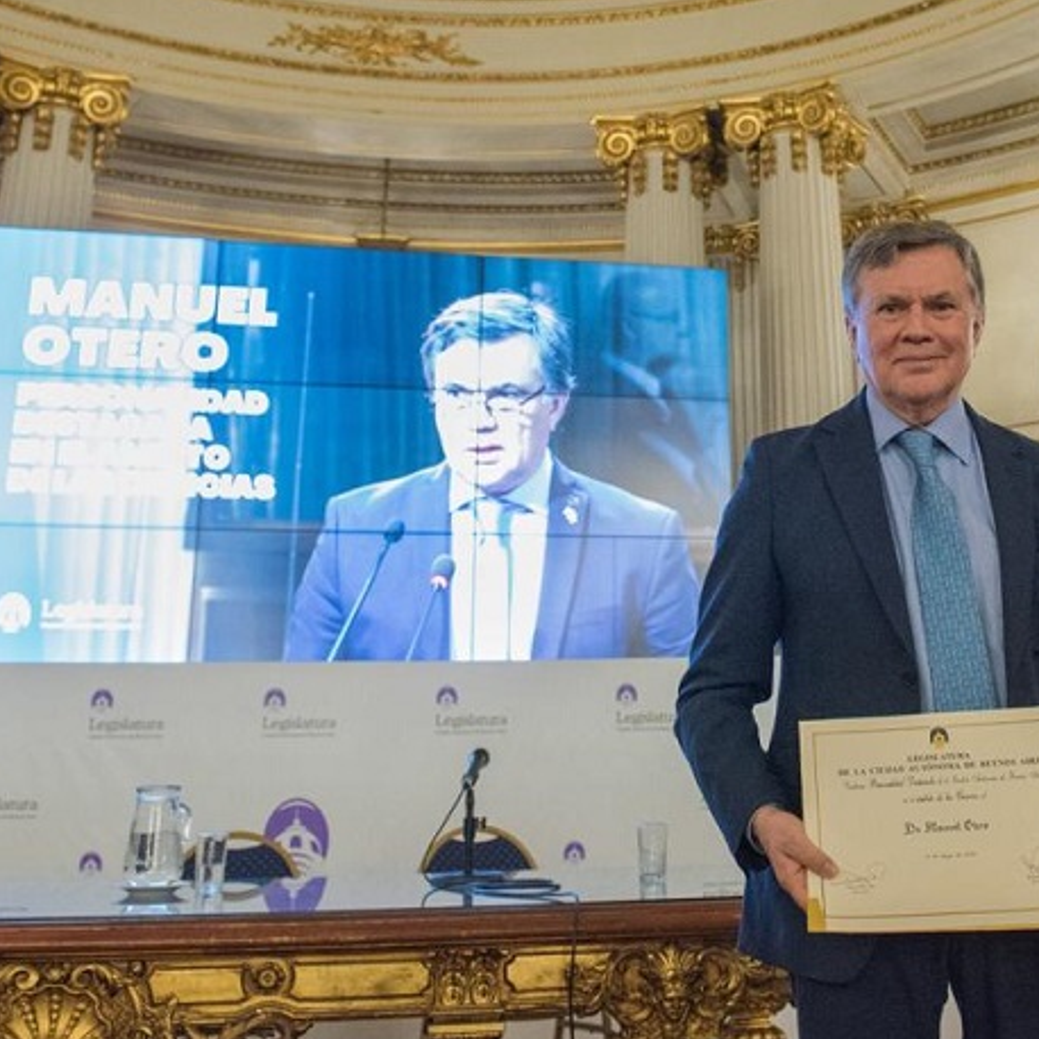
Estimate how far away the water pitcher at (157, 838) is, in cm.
264.8
